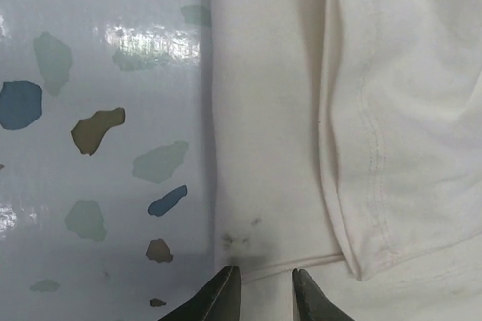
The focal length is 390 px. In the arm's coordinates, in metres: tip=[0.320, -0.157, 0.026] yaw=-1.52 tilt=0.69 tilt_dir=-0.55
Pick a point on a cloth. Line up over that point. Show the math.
Cloth: at (406, 115)
Where the gripper would land: (254, 263)
Error right in the picture ≈ 0.063 m
Error up in the picture ≈ 0.059 m
Picture right, in the arm's axes = (cos(yaw), sin(yaw)) = (cos(-1.52), sin(-1.52)) = (0.051, -0.999)
Picture up, in the arm's axes = (-sin(yaw), cos(yaw)) = (0.999, 0.051)
Move = error right × picture right + error up × picture up = 0.063 × (0.051, -0.999) + 0.059 × (0.999, 0.051) = (0.062, -0.060) m
Goal = tip + move = (0.320, -0.157) + (0.062, -0.060) = (0.382, -0.217) m
Length of the move = √(0.062² + (-0.060)²) = 0.086 m
Lined up already (within 0.02 m)? 0.086 ≥ 0.02, so no
